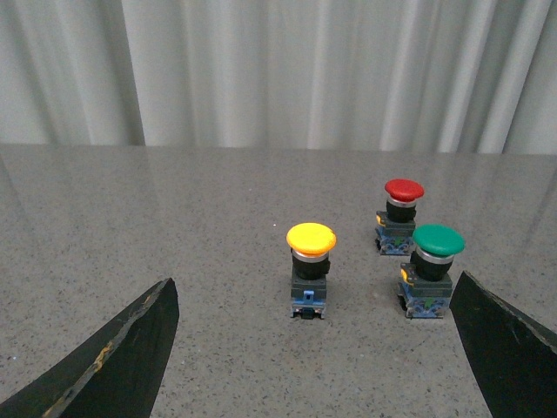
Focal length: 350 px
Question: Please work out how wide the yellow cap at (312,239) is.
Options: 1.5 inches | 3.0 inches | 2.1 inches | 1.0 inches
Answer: 1.5 inches

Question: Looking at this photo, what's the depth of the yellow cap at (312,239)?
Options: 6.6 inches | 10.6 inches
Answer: 10.6 inches

